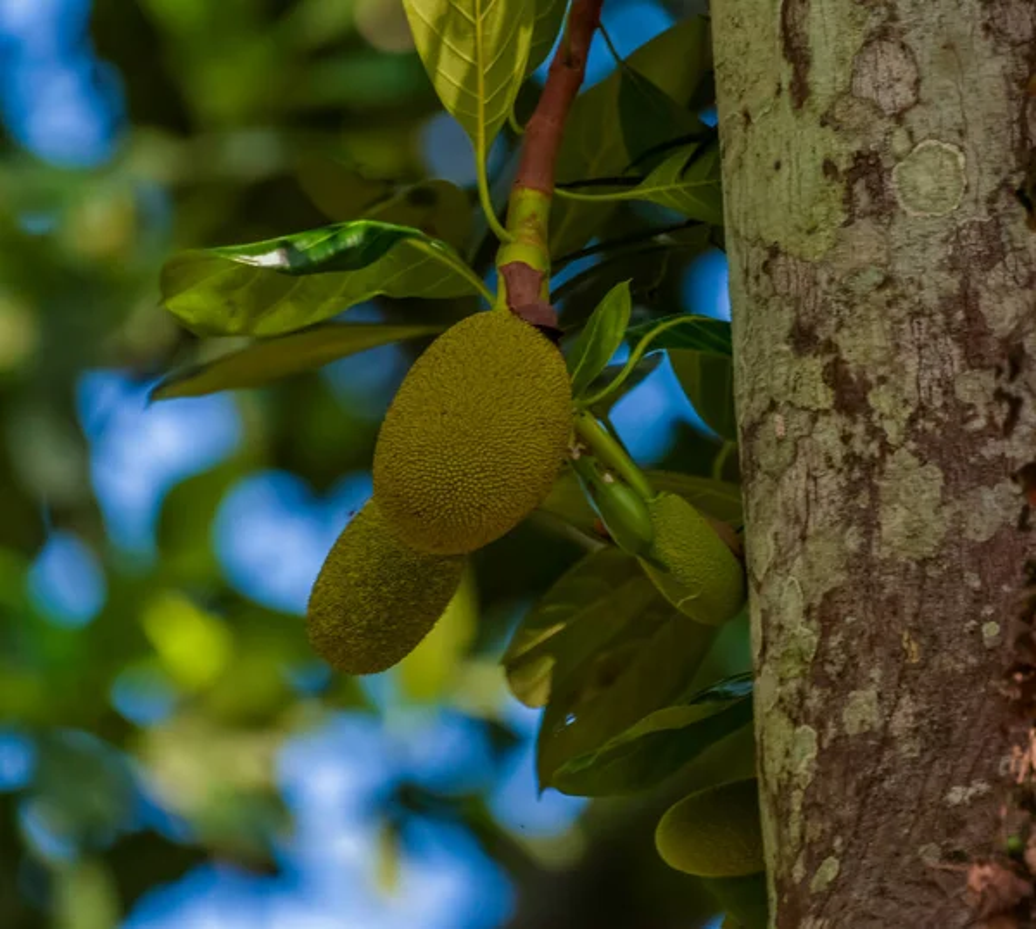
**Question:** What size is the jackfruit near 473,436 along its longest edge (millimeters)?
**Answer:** Around 101 millimeters

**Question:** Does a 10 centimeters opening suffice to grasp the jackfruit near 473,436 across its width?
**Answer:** Yes

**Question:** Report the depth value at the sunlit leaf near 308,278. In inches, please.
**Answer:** Around 48 inches

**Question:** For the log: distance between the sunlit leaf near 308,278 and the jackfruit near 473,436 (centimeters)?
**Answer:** Around 18 centimeters

